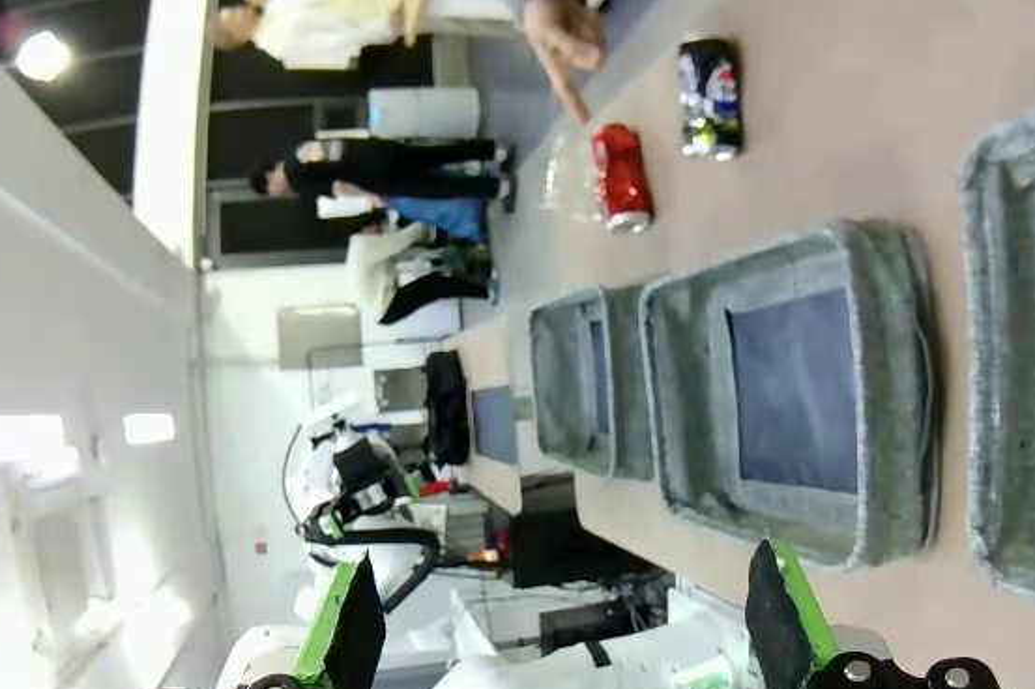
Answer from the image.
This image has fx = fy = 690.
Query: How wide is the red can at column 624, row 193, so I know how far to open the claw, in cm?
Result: ~5.6 centimeters
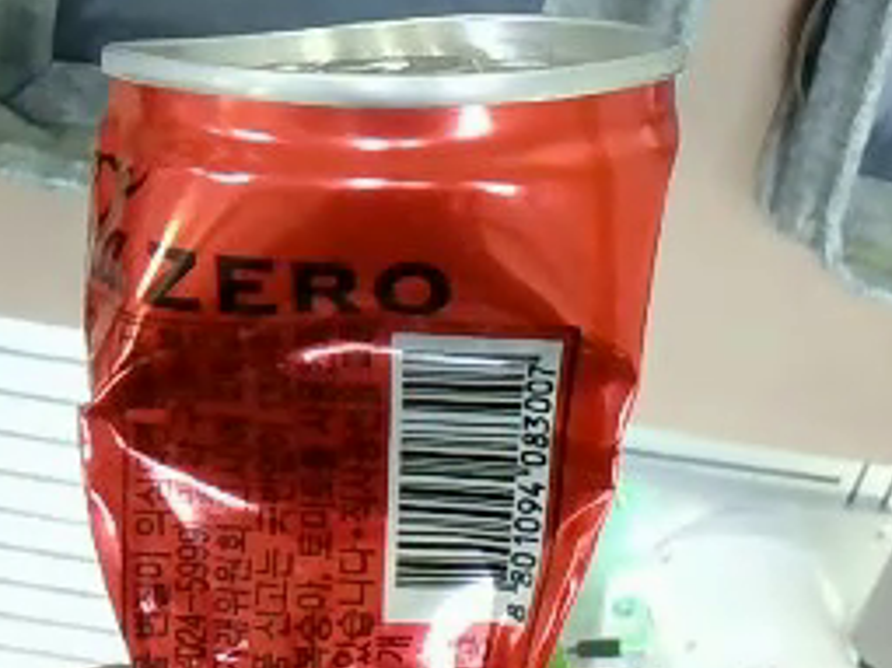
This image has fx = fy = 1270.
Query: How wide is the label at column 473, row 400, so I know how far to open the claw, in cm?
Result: ~1.3 centimeters
